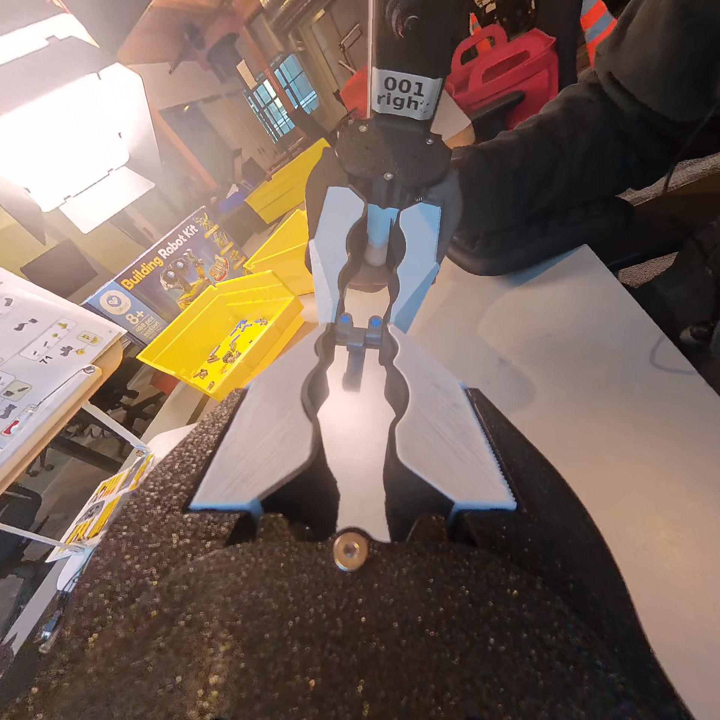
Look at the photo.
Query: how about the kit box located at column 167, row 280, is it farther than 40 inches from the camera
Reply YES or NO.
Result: NO
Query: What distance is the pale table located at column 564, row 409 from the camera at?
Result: In this image, the depth of the pale table located at column 564, row 409 is roughly 8.4 inches.
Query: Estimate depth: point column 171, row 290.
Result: Point column 171, row 290 lies at roughly 25.3 inches from the camera.
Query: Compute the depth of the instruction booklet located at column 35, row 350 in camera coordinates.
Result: From the lens, the instruction booklet located at column 35, row 350 is about 14.6 inches away.
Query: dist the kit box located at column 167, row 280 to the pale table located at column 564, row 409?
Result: distance from the kit box located at column 167, row 280 to the pale table located at column 564, row 409 is roughly 28.5 inches
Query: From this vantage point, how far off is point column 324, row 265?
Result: In camera coordinates, point column 324, row 265 has a depth of 6.3 inches.
